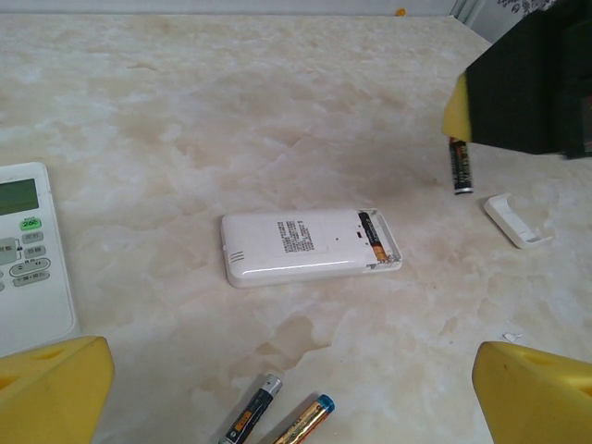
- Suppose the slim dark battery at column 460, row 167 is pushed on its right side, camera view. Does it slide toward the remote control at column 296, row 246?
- yes
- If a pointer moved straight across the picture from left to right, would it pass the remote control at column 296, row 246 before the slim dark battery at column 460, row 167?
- yes
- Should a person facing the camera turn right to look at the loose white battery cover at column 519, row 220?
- no
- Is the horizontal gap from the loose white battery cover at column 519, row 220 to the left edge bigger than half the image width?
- yes
